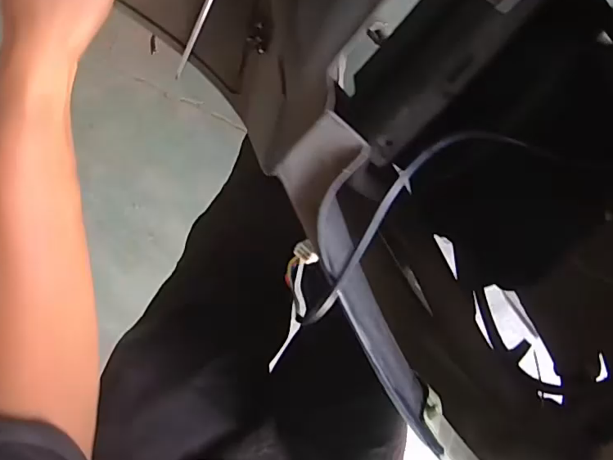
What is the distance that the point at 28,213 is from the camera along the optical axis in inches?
9.46

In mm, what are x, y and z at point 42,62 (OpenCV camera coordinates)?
(-127, -83, 215)

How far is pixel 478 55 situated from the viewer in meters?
0.286

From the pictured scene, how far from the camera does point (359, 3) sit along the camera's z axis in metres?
0.249

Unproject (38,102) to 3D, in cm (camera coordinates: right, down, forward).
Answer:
(-13.3, -6.4, 22.3)

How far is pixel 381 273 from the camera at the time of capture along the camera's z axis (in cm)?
49.5

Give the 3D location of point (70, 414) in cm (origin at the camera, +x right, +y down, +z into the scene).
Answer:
(-13.9, 11.9, 27.7)

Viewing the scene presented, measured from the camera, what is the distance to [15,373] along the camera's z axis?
0.250 m

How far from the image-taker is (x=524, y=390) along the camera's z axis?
1.490 ft

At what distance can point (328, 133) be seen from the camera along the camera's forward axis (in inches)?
10.02

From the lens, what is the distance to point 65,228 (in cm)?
26.2

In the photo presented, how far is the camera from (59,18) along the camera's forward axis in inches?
8.24
